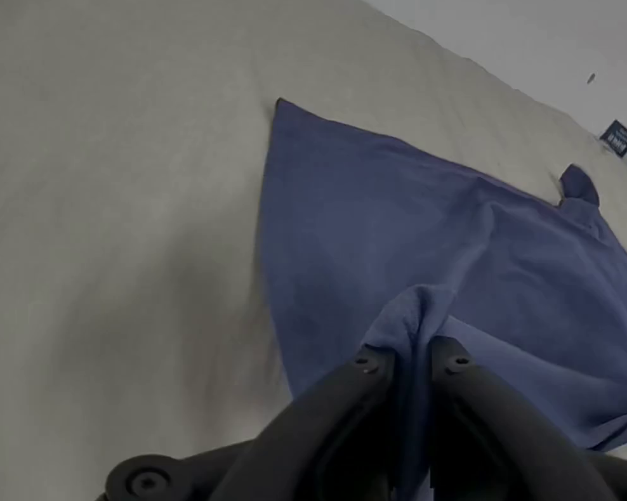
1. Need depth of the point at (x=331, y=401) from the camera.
3.1 inches
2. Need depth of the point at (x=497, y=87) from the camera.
30.4 inches
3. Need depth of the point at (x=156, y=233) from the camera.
9.4 inches
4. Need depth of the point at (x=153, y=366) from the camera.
7.7 inches
